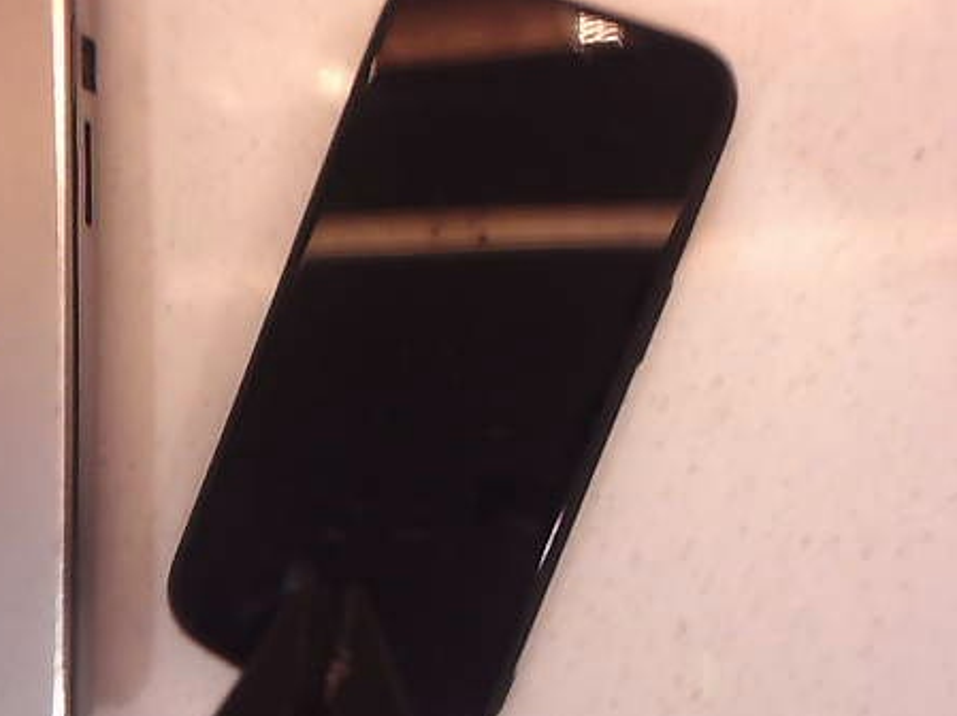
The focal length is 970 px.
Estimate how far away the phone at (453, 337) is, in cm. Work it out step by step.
True size ≈ 13.5 cm
Endpoints: (360, 587), (579, 5)
Size in pixels = sqrt((579 - 360)^2 + (587 - 5)^2) = 622 px
Distance = focal length * true size / size in pixels = 970 * 13.5 / 622 = 21.1 cm
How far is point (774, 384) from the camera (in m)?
0.202
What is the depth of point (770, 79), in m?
0.207
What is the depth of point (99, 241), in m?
0.249
